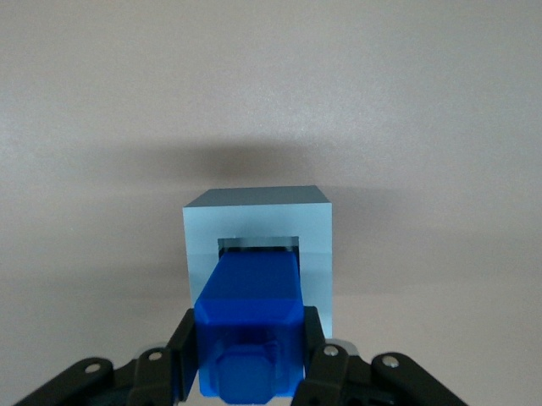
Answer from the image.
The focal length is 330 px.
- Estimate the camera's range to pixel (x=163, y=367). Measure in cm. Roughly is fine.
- 10 cm
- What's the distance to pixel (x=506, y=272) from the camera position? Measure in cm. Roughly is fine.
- 29 cm
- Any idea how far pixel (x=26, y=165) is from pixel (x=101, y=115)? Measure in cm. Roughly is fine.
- 8 cm
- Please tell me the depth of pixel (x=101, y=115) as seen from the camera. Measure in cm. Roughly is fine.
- 27 cm
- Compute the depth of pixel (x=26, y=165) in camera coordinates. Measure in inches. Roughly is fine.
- 11 in
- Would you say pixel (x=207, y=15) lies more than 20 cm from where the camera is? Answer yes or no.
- Yes
